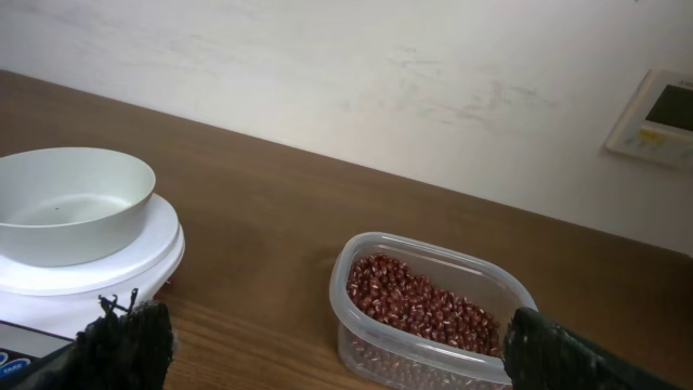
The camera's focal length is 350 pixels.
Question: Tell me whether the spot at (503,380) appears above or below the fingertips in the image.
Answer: below

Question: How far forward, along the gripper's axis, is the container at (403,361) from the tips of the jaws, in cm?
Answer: roughly 10 cm

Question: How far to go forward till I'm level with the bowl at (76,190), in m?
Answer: roughly 0.22 m

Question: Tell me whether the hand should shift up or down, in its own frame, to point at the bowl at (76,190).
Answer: down

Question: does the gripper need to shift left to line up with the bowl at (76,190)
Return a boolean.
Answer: true

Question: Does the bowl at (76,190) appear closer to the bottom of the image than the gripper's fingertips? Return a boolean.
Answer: false

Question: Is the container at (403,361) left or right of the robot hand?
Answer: right

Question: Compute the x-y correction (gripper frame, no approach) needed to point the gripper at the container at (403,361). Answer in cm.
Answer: right 4 cm, down 14 cm

